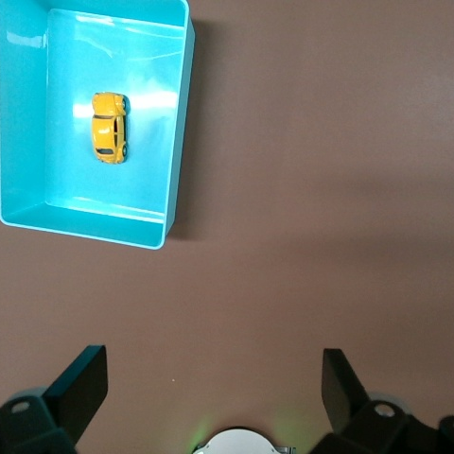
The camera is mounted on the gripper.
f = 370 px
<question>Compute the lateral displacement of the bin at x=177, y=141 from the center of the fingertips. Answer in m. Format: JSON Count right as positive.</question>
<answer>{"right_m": -0.077}</answer>
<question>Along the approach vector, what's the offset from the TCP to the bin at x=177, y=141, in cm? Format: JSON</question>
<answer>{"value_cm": 36.8}</answer>
